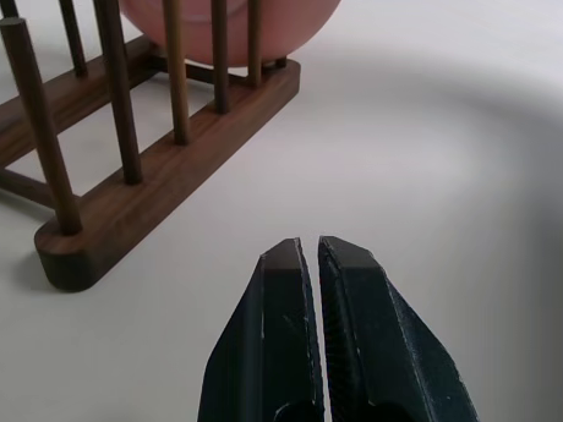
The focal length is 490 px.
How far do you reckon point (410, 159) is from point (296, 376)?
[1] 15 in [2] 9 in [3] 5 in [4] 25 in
2
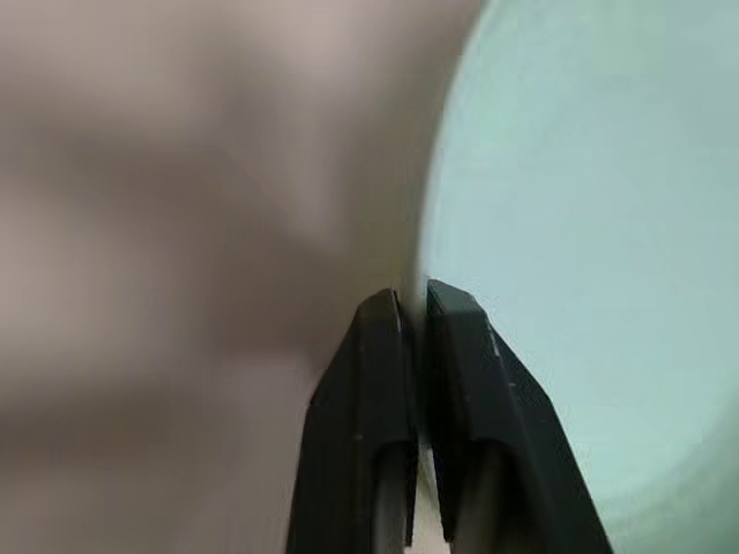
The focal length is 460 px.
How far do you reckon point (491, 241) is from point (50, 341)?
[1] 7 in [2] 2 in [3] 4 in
3
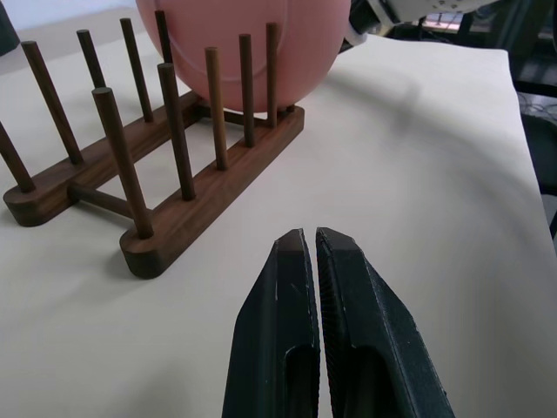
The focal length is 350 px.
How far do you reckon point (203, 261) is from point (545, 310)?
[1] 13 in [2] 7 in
2
